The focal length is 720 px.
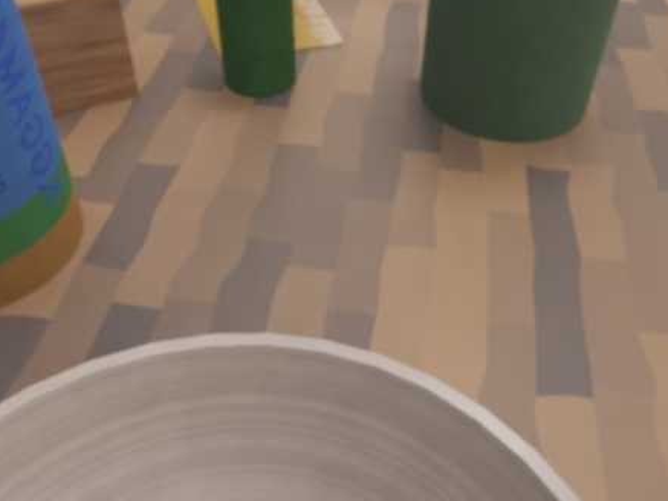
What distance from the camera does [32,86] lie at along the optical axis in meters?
0.19

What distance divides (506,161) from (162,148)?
123mm

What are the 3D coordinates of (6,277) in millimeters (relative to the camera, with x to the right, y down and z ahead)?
(-89, 7, 200)

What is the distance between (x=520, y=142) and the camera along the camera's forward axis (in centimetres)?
26.3

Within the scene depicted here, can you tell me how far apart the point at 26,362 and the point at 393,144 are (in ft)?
0.46

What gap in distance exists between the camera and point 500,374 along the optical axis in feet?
0.62

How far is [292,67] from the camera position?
0.28 m

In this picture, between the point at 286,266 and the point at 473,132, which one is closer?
the point at 286,266

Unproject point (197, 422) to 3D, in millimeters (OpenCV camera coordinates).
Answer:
(-28, 35, 148)

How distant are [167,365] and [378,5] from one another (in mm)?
247

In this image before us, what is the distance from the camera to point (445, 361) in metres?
0.19

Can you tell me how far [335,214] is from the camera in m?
0.23

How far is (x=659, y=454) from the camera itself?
0.17 metres

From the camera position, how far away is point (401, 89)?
0.29 meters
